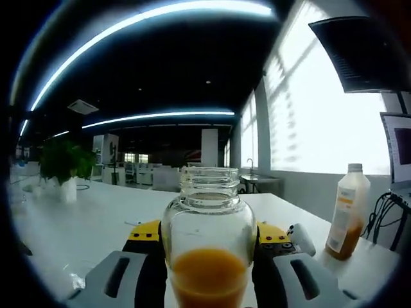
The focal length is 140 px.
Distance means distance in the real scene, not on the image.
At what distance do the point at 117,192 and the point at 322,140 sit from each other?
1.62 metres

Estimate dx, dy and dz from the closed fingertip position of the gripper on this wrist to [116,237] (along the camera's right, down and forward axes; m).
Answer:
(-0.282, 0.166, 0.136)

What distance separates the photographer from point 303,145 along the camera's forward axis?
44.39 inches

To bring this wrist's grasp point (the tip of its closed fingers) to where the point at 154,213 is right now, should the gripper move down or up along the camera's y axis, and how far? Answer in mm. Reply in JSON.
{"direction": "down", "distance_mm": 176}

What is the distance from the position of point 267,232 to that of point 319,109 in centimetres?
126.9

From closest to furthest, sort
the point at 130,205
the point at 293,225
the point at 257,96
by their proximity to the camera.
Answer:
the point at 293,225 < the point at 130,205 < the point at 257,96

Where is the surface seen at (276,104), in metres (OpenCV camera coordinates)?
(0.936, -0.787, 1.719)

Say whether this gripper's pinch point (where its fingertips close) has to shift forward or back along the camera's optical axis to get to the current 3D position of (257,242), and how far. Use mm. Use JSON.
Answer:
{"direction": "back", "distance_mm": 51}

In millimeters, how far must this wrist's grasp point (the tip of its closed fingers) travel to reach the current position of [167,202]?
640

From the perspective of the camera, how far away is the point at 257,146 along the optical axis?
264.5 cm

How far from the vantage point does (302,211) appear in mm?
494

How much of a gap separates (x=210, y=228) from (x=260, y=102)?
272.7cm

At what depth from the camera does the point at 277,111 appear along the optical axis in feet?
5.57

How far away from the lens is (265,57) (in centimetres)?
183.0

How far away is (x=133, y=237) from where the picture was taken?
2.72 inches

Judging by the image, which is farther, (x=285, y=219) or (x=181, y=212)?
(x=285, y=219)

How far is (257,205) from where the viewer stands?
67.0 cm

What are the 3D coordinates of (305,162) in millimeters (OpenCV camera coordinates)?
(899, 32, 1094)

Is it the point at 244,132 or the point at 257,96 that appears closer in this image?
the point at 257,96

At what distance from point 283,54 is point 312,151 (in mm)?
1358

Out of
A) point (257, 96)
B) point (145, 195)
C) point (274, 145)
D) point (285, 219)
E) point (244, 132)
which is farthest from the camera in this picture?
point (244, 132)

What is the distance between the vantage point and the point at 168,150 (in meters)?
5.02

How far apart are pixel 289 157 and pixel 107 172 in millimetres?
4606

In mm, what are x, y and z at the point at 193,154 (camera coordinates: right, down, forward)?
(-745, -167, 5182)

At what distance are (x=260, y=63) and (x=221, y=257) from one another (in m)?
2.91

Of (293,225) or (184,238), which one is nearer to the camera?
(184,238)

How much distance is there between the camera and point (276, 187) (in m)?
1.65
